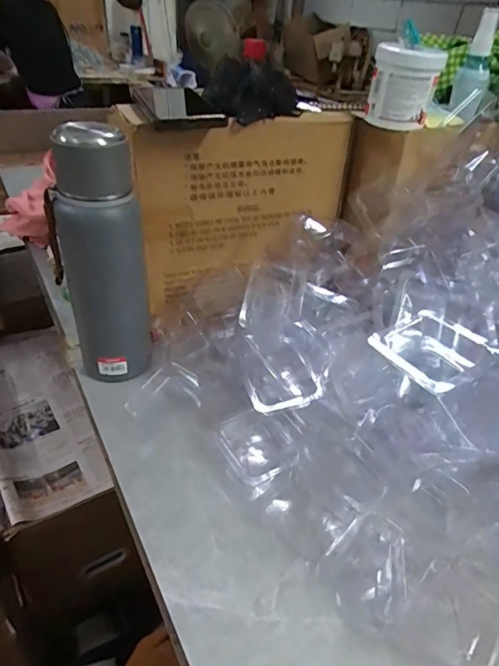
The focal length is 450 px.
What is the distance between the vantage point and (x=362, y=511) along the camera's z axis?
0.418 m

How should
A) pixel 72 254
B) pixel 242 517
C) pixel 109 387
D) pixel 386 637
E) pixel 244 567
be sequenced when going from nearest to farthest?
pixel 386 637
pixel 244 567
pixel 242 517
pixel 72 254
pixel 109 387

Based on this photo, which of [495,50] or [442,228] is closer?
[442,228]

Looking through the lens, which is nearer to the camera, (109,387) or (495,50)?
(109,387)

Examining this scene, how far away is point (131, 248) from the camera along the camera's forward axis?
0.494 m

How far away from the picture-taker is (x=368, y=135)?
58.0cm

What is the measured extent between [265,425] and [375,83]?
0.421 meters

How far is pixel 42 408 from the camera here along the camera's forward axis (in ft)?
3.292

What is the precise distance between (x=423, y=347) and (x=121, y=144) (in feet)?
1.139

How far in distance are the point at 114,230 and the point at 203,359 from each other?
0.172 m

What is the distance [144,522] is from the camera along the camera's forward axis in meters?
0.403

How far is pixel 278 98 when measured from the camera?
0.515 metres

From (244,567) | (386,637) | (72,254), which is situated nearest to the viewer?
(386,637)

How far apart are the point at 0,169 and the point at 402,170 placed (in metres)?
1.169

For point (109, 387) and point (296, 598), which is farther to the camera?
point (109, 387)

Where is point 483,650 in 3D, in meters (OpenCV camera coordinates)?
(0.177, 0.240, 0.332)

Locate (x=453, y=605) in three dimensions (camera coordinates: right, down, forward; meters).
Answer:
(0.166, 0.221, 0.357)

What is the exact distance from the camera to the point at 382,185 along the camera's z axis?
1.865ft

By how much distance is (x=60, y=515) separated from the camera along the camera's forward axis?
0.771 metres

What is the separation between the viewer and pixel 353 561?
1.253 feet

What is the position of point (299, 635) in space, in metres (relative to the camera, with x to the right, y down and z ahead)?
(0.038, 0.230, 0.335)

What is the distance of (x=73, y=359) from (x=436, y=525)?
471 mm

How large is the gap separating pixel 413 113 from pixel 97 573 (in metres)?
1.019
